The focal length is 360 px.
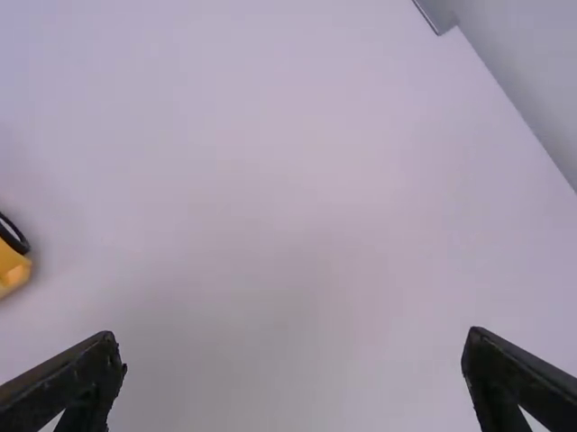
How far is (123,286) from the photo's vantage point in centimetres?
18.3

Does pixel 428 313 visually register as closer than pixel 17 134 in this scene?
No

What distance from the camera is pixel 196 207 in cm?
20.4

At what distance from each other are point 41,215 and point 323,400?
0.184m

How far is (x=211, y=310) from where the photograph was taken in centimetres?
19.6

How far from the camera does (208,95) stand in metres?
0.220

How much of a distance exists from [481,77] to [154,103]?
28.3 cm

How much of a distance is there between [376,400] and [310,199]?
0.438ft

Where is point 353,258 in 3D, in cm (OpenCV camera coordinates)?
(4.2, 2.5, 23.4)

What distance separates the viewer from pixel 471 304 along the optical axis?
0.260 meters

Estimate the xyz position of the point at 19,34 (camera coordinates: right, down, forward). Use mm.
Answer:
(-146, -100, 189)

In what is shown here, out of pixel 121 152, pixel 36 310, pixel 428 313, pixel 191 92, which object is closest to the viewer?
pixel 36 310

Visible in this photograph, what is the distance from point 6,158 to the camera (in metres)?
0.176

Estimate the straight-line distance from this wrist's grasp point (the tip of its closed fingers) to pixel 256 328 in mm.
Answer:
113

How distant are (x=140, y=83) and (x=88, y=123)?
0.038m

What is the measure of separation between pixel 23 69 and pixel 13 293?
117mm

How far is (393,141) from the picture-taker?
26.5 centimetres

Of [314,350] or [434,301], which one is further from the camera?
[434,301]

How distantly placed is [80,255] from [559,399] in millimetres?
194

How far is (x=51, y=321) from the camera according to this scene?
169 mm

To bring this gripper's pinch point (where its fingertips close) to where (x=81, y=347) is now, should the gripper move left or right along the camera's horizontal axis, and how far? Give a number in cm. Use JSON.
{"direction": "left", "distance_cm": 4.9}

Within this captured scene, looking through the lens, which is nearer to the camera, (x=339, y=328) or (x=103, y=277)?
(x=103, y=277)

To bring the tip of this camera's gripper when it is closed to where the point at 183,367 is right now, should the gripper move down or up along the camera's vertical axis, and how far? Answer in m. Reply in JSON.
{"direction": "down", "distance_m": 0.043}

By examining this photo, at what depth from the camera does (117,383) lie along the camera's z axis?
0.094 metres

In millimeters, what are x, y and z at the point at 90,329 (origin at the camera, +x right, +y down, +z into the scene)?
(-99, 54, 174)

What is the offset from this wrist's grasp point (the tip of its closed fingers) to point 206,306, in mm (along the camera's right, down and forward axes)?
(-47, 13, 100)

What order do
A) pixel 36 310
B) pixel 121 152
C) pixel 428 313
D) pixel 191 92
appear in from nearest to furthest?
pixel 36 310, pixel 121 152, pixel 191 92, pixel 428 313
